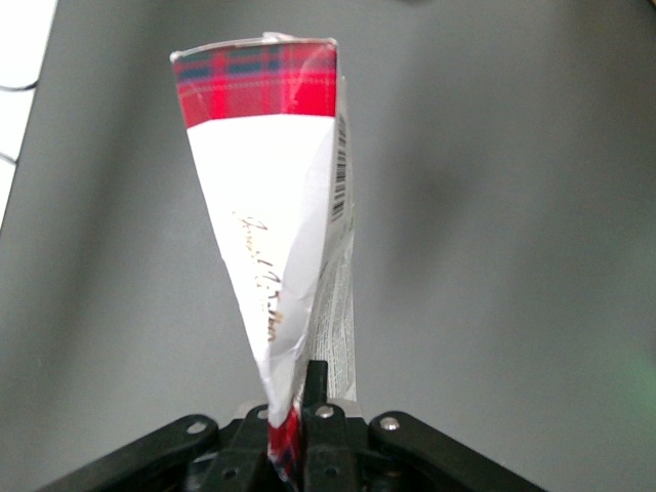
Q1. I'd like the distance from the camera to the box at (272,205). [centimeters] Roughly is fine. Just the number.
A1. 10

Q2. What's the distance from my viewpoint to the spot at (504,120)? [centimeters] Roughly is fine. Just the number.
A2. 51

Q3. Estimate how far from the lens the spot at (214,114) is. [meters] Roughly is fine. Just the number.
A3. 0.10

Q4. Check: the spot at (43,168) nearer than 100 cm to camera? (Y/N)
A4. Y

